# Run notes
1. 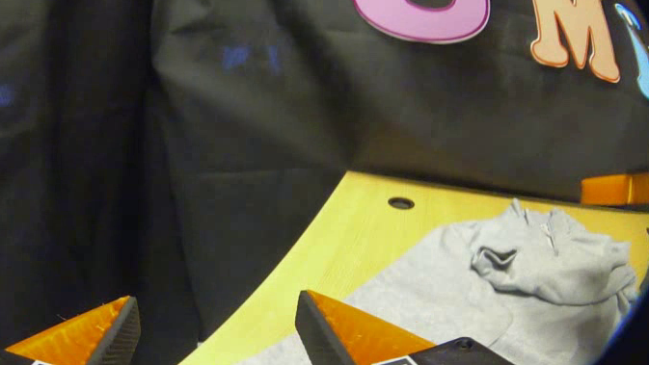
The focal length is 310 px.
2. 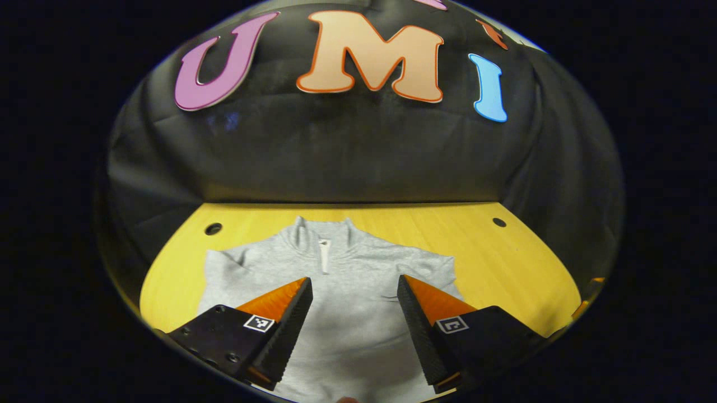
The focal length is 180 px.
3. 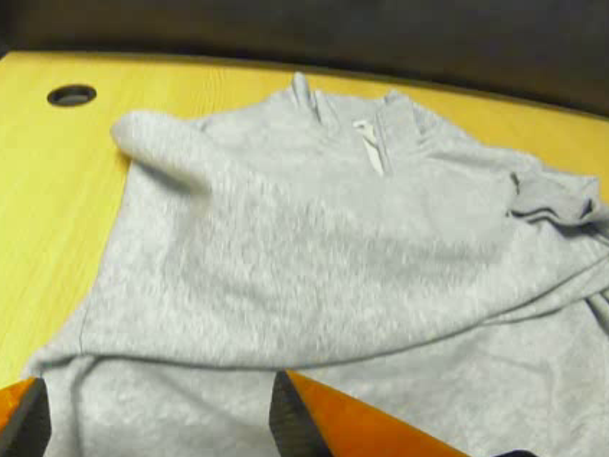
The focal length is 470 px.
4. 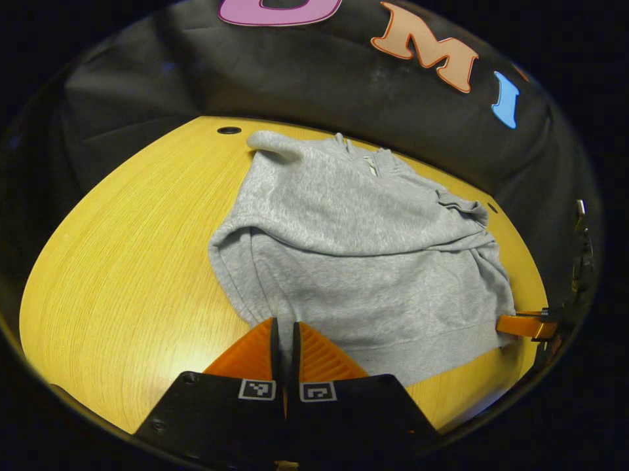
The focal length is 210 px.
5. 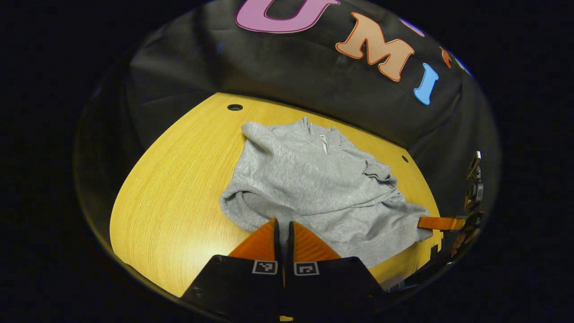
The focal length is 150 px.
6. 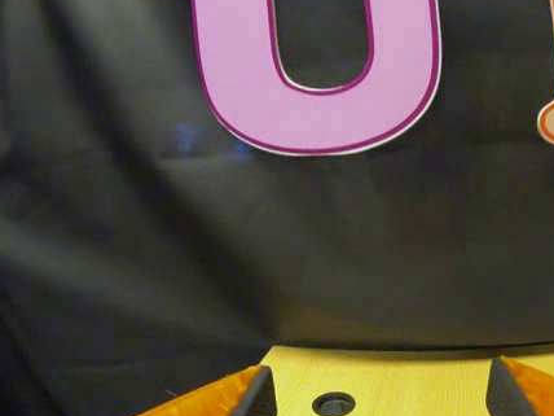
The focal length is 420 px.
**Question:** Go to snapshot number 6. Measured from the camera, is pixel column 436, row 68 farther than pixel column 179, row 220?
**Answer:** no

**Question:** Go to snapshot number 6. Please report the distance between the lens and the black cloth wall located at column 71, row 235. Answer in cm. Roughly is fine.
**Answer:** 54 centimeters

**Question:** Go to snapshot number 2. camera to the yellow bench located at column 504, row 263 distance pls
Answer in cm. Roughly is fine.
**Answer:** 29 centimeters

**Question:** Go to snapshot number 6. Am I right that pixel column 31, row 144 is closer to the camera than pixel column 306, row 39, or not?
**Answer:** no

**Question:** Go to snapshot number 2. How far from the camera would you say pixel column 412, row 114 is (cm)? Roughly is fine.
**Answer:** 34 centimeters

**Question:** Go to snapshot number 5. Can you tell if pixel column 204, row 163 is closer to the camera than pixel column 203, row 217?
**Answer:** no

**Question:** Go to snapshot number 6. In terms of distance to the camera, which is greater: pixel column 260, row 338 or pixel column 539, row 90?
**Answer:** pixel column 260, row 338

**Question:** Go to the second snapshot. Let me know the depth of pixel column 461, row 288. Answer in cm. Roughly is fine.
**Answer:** 25 centimeters

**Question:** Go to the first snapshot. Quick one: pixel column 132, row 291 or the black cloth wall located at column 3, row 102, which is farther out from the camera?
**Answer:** pixel column 132, row 291

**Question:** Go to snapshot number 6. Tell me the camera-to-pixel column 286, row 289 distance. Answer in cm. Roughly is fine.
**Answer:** 51 centimeters

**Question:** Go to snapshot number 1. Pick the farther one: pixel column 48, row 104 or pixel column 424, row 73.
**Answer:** pixel column 424, row 73

